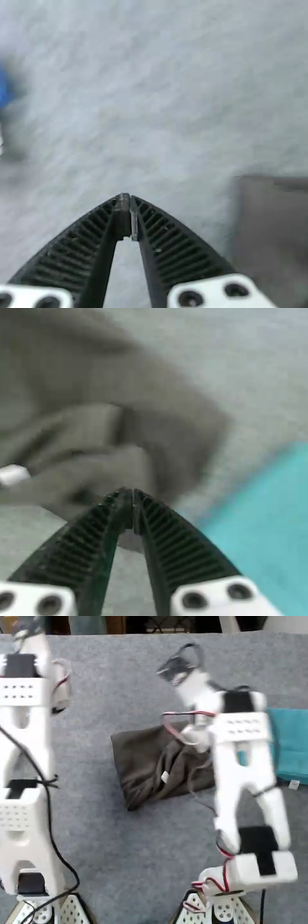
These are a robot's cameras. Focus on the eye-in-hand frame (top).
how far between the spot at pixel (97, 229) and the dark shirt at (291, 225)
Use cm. 20.0
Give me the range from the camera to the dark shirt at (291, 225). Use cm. 24.8
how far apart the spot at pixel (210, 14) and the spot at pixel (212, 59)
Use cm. 3.1
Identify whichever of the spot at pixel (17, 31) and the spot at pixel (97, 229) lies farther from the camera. spot at pixel (17, 31)
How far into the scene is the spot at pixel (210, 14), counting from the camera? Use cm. 21.3
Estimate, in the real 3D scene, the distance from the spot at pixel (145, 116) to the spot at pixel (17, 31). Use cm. 10.7
